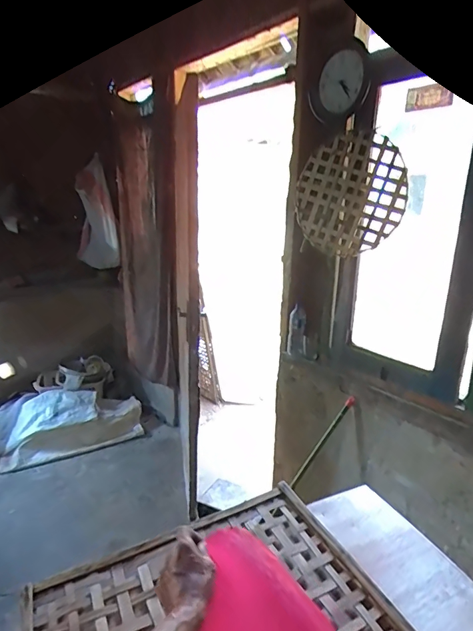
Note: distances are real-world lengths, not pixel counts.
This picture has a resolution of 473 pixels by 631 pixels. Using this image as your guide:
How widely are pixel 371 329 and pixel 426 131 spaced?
0.61 metres

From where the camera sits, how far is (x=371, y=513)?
0.94 m

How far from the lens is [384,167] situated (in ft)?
3.81

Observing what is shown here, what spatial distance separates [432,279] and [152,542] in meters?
0.99

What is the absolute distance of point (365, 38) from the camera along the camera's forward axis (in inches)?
43.30

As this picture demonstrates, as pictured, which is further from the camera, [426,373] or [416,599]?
[426,373]

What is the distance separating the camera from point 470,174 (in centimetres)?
99.9

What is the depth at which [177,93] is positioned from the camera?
156.1 cm

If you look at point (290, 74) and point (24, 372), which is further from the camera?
point (24, 372)

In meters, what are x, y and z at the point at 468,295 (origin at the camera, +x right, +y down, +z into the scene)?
(0.624, -0.055, 1.099)

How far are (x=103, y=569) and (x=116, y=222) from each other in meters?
1.59

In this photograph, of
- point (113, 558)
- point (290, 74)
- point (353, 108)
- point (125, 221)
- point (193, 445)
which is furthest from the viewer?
point (125, 221)

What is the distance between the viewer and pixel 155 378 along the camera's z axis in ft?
8.60

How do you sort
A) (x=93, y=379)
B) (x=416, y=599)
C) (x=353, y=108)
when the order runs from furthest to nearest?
1. (x=93, y=379)
2. (x=353, y=108)
3. (x=416, y=599)

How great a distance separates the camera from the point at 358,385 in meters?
1.39

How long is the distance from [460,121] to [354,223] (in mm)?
387

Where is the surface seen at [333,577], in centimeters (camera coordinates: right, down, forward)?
(18.5, 50.1, 78.1)

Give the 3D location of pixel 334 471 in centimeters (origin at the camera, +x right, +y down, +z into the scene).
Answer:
(35.4, 56.2, 147.1)

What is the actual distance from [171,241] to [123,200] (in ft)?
1.04

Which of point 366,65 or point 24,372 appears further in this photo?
point 24,372

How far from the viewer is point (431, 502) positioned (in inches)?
48.68

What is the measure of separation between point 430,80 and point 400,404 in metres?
0.90

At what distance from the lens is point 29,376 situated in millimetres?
2581
